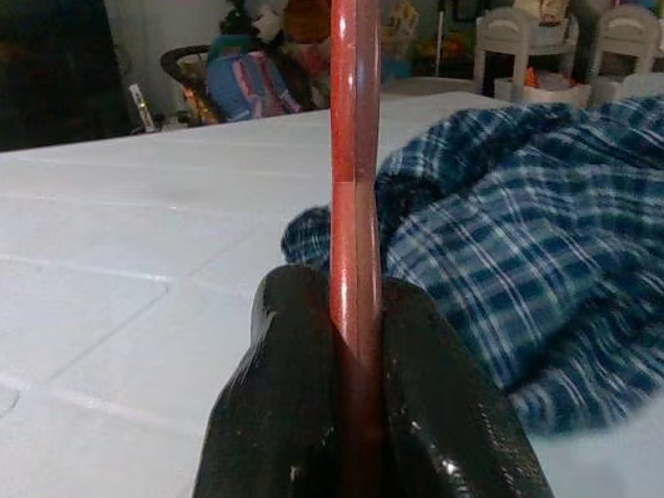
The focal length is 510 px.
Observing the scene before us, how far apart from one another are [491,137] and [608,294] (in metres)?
0.12

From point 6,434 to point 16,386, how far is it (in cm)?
3.5

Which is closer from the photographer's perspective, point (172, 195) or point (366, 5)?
point (366, 5)

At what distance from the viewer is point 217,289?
1.105 feet

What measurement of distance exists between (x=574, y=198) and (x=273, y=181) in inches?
12.46

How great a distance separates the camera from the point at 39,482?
0.20 metres

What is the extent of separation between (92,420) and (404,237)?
0.18 meters

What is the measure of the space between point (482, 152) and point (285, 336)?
0.27 m

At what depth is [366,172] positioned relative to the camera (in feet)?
0.29

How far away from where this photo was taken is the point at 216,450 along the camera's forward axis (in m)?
0.06

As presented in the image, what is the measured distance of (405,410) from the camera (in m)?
0.06

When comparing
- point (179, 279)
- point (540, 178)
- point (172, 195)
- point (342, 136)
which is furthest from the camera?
point (172, 195)

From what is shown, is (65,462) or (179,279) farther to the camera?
(179,279)

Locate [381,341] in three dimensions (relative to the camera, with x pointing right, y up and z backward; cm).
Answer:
(0.7, -1.4, -7.5)

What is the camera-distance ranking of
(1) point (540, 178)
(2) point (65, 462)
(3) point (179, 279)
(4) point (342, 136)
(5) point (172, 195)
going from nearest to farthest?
(4) point (342, 136)
(2) point (65, 462)
(1) point (540, 178)
(3) point (179, 279)
(5) point (172, 195)

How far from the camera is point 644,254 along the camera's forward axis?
0.829ft

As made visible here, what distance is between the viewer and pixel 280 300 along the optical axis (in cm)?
8.1

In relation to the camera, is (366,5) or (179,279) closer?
(366,5)

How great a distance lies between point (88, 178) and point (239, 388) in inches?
22.50

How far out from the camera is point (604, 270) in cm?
23.3

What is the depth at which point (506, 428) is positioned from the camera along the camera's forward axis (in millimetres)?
61

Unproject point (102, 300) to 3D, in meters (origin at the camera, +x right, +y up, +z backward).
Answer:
(-0.152, -0.034, -0.328)

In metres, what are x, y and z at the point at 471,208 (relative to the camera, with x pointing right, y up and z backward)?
(0.073, 0.021, -0.270)
